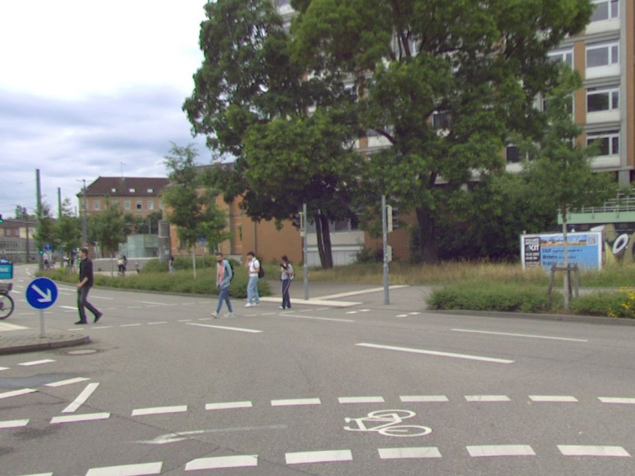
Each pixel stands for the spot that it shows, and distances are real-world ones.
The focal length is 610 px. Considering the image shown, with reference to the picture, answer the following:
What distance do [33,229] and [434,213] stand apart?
43710mm

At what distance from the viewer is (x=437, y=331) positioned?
13.4 meters

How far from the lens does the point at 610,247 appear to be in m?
24.0

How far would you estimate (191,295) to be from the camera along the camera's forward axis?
28.1 m

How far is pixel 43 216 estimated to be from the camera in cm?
5845

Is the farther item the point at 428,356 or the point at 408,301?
the point at 408,301

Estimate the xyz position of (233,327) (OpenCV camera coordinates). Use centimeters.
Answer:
(-204, 214, 1511)

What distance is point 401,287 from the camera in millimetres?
26735

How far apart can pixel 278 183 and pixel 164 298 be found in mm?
7543

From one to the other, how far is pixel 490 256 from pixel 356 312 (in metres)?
20.2

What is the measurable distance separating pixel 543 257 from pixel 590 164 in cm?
1144

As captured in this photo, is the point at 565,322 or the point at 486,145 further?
the point at 486,145

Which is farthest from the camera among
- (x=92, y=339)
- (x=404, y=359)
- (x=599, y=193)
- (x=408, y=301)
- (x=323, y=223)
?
(x=323, y=223)

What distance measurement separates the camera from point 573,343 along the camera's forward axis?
11.1 m

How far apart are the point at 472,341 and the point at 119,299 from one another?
2135 cm

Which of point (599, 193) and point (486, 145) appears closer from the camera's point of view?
point (599, 193)

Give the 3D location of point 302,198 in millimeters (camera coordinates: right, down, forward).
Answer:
(-681, -1884, 30639)

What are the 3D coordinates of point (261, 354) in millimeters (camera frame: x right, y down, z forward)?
(-929, 1924, 10440)

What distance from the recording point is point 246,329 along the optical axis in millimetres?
14701

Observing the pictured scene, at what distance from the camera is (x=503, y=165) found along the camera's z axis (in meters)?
28.4

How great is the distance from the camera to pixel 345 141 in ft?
97.5

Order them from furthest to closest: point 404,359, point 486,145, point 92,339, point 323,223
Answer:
point 323,223, point 486,145, point 92,339, point 404,359

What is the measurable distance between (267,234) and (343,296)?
2723 cm
